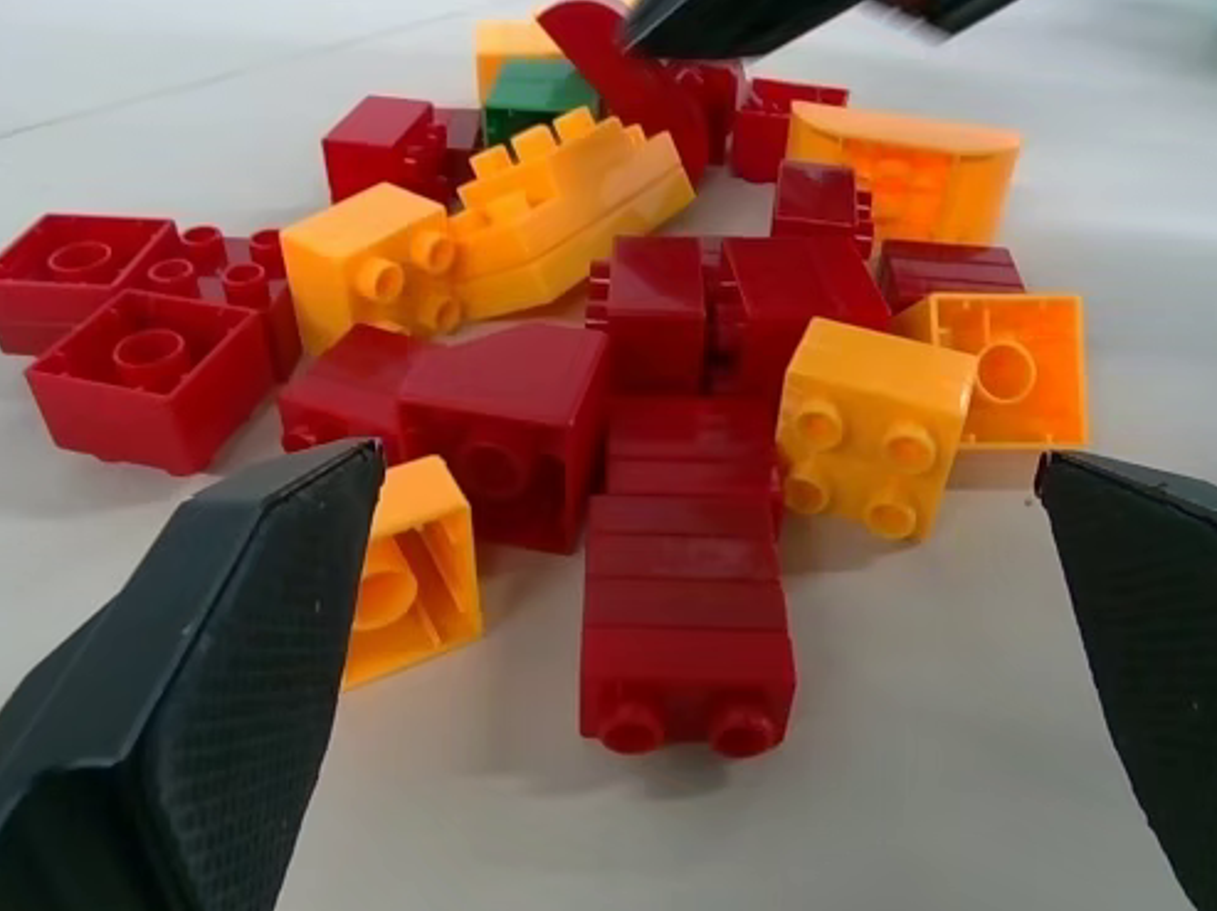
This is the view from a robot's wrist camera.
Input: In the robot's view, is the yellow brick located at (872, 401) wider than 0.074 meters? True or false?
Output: false
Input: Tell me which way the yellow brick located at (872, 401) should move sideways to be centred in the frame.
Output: left
